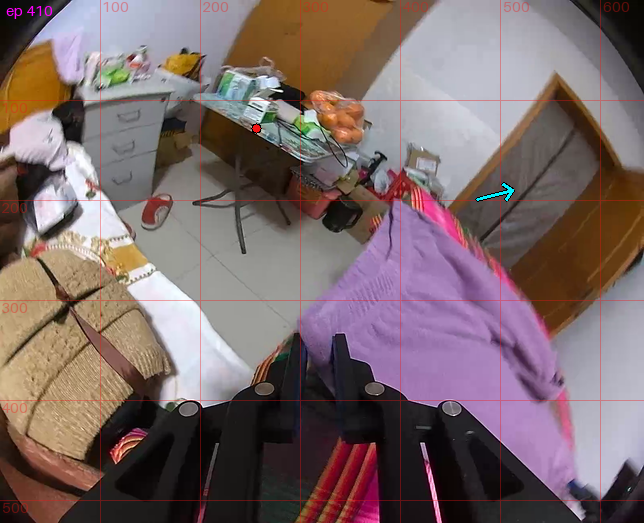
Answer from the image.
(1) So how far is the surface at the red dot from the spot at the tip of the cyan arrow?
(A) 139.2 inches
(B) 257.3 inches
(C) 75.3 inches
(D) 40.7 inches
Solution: C
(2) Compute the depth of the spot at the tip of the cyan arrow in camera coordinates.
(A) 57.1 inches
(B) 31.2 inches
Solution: A
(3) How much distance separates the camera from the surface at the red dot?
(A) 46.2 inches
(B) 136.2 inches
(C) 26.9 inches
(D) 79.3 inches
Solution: C
